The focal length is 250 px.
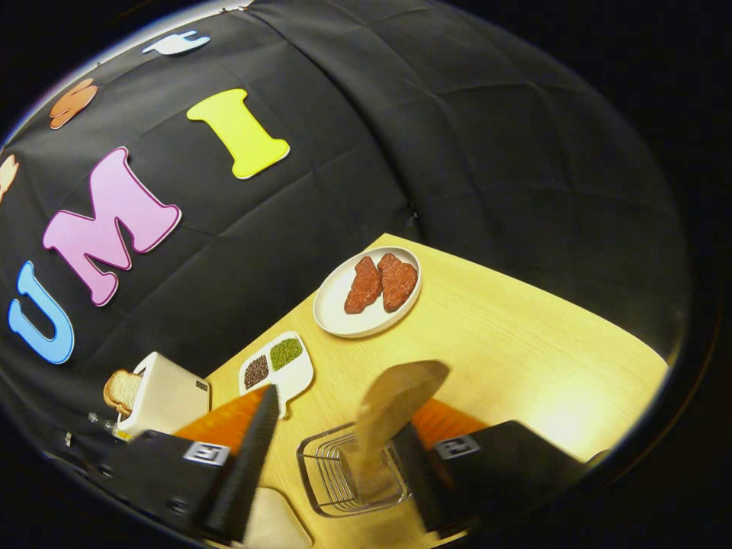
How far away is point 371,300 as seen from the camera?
40.3 centimetres

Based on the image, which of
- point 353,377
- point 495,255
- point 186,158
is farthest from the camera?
point 495,255

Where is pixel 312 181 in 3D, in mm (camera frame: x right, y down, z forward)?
(-132, -278, 585)

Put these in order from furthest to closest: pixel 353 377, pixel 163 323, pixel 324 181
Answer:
pixel 324 181 → pixel 163 323 → pixel 353 377

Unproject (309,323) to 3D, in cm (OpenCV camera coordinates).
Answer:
(-10.5, 10.6, 44.6)

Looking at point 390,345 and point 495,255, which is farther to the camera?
point 495,255

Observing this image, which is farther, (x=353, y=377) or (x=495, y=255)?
(x=495, y=255)

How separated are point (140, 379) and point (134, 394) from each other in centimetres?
4.9

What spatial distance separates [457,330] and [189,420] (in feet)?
1.576

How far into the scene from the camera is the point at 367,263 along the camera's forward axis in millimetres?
465

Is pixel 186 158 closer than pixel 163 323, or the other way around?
pixel 186 158

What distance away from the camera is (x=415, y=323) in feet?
1.119

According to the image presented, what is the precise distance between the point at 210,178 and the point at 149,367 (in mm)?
482

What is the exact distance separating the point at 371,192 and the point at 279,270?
373 millimetres

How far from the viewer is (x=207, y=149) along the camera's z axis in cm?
40.9

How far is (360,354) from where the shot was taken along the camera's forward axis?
340 millimetres

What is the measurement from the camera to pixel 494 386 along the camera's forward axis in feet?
0.706

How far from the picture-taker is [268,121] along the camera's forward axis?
47.4cm

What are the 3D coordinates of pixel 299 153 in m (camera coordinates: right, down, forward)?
(-0.159, -0.359, 0.546)

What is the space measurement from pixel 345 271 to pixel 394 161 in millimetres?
472

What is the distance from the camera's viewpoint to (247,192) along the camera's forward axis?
1.636 feet

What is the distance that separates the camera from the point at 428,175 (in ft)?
2.281

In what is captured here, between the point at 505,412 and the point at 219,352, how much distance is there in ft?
2.122
